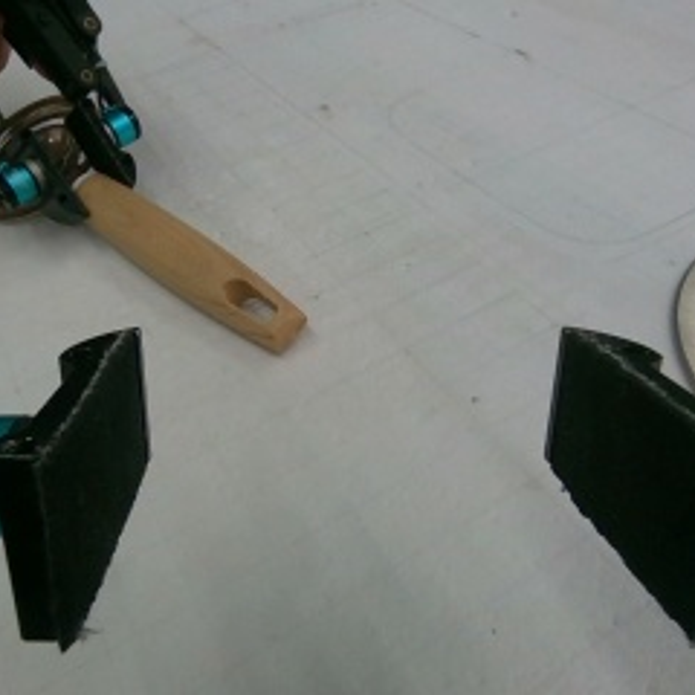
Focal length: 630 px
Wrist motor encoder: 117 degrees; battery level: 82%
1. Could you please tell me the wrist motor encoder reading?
117 degrees
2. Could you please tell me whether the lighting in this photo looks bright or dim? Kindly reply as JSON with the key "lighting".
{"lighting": "dim"}
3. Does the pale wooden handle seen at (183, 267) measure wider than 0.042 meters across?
no
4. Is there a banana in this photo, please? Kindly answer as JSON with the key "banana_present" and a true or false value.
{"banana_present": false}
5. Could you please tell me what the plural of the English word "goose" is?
Geese
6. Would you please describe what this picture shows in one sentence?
Two black gripper jaws are open above a pale, lightly marked surface, while another dark mechanism with blue parts is at the wooden handle of an object at the upper left.
